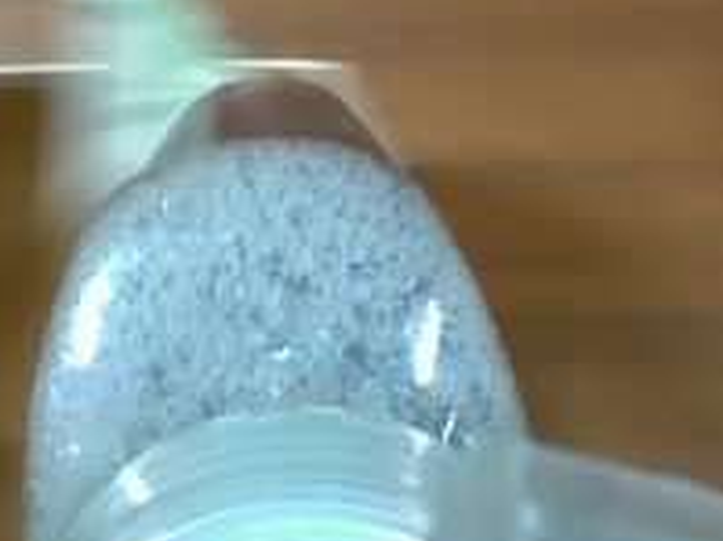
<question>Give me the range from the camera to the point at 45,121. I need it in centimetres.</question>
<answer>48.9 centimetres.</answer>
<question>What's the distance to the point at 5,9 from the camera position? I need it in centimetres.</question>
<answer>50.6 centimetres.</answer>
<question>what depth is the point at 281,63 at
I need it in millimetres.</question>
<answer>473 millimetres.</answer>
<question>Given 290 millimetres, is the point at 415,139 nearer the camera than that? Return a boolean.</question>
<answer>False</answer>
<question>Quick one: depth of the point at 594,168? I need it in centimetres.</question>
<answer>44.2 centimetres.</answer>
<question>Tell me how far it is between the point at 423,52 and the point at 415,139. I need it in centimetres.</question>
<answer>3.7 centimetres.</answer>
